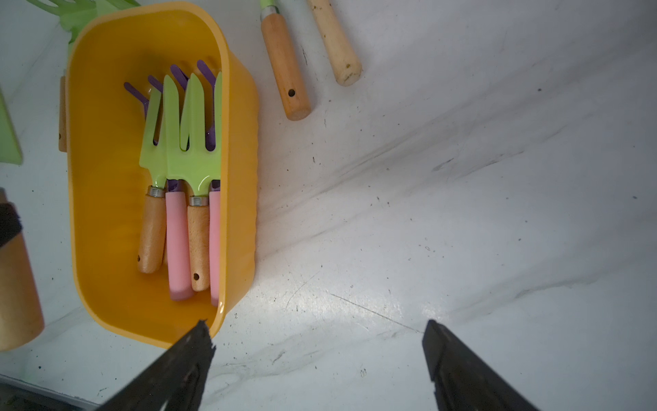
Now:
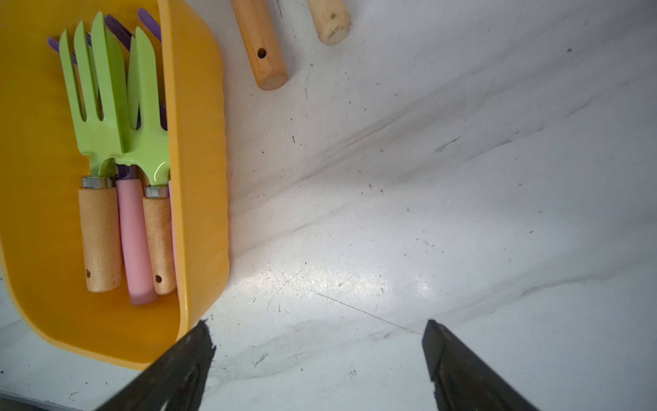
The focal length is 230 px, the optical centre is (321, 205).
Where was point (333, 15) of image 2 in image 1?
[348, 65]
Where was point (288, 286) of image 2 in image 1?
[306, 287]
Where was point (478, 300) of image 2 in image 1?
[476, 302]
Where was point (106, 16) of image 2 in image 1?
[171, 66]
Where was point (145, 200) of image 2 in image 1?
[189, 208]
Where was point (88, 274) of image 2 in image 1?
[136, 271]
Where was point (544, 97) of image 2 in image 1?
[522, 126]
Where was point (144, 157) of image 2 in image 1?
[190, 172]
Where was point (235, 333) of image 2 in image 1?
[256, 331]
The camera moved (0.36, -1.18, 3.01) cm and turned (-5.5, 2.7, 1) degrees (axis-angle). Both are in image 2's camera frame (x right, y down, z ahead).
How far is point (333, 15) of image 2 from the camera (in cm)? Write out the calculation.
Same point in image 1: (348, 65)
Lens distortion: small, but non-square pixels can throw off triangulation
Depth ≈ 13.6 cm
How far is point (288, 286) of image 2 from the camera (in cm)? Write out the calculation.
Same point in image 1: (306, 287)
Lens distortion: small
Corrected for the turn = (306, 287) rotated by (5.5, -2.7, -1) degrees = (297, 263)
Shift in y = 263 - 286 = -23 px
Pixels from centre = 263 - 205 = 58 px
Depth = (focal length × move down - pixels from centre × move ahead) / shift = (230 × (-1.18) - 58 × 3.01) / (-23) = (-271.4 - 174.58) / (-23) = -445.98 / (-23) = 19.4 cm
